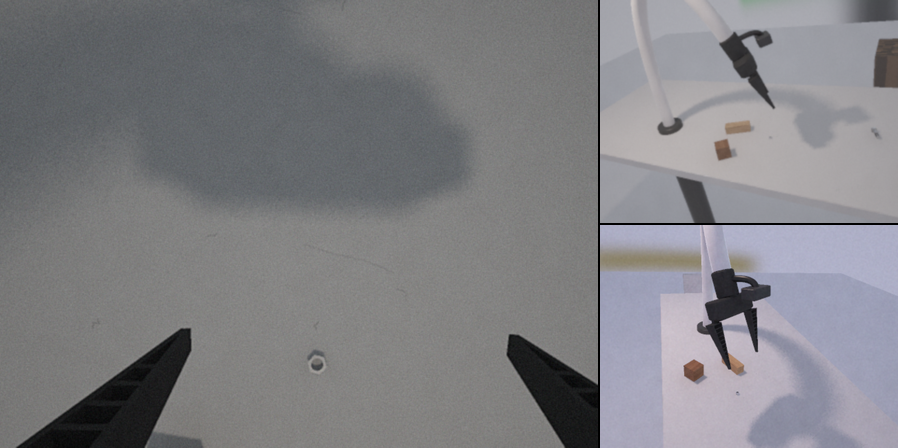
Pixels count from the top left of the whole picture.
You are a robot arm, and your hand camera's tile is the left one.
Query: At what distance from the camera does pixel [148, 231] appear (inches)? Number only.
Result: 11.8
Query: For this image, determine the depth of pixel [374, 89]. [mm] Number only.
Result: 312
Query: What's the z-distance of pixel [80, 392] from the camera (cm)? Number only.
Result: 28.3
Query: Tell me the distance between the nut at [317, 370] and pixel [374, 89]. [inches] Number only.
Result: 7.0
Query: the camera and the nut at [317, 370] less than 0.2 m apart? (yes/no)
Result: No.
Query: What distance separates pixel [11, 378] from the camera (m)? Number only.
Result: 0.286
